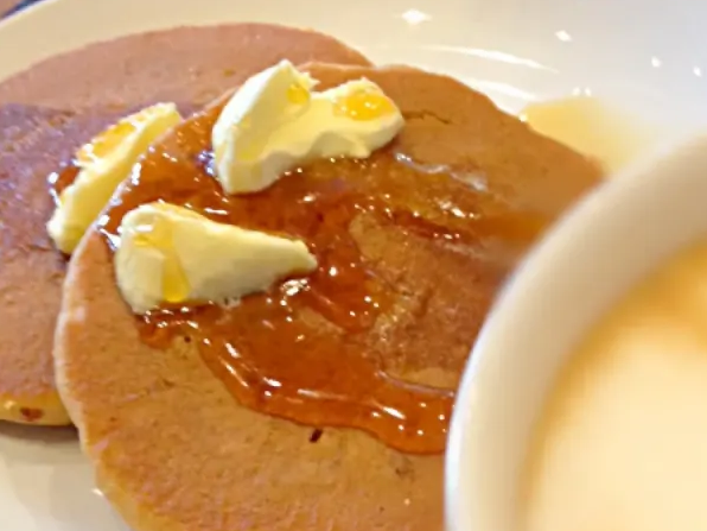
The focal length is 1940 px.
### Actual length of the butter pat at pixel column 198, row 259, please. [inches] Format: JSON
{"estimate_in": 1.4}

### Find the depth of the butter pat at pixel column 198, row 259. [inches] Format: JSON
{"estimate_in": 13.8}

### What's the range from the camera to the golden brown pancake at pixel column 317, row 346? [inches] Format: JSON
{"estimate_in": 13.8}

